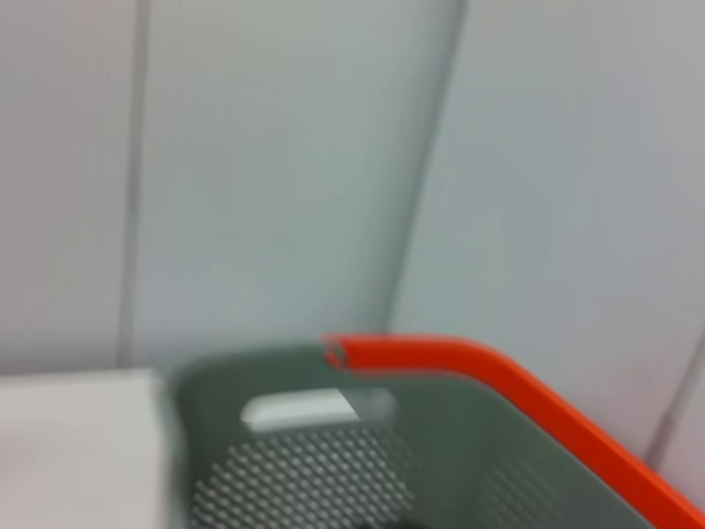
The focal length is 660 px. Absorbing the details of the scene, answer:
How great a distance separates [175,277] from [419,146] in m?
0.296

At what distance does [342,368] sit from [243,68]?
32.3 centimetres

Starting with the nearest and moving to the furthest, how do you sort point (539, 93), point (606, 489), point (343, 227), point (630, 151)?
1. point (606, 489)
2. point (630, 151)
3. point (539, 93)
4. point (343, 227)

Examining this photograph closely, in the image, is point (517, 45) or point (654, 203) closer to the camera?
point (654, 203)

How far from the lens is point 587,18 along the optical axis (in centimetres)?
54.2

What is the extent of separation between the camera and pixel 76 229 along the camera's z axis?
629 millimetres

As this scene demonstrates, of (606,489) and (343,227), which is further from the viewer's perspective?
(343,227)

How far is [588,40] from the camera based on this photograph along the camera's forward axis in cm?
54.2

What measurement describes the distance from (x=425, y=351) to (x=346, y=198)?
0.972 feet

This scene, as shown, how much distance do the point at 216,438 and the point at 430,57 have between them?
0.455 metres

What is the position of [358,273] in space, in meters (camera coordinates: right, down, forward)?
(0.000, 0.006, 0.777)

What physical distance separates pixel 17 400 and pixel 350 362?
371 mm

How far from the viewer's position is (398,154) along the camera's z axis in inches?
28.64

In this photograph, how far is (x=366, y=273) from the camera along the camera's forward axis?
782 millimetres

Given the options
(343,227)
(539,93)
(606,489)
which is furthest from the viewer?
(343,227)

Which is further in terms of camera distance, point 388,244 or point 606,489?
point 388,244

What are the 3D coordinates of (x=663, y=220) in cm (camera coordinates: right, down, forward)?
(21.8, -3.4, 48.1)

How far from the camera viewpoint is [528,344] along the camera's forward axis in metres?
0.617

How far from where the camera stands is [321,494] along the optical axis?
18.88 inches

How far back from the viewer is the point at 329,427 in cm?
46.2

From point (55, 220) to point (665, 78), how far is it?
524 millimetres

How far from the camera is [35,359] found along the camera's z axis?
0.670 meters

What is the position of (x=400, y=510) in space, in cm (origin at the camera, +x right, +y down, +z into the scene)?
(3.2, 18.7, 51.7)
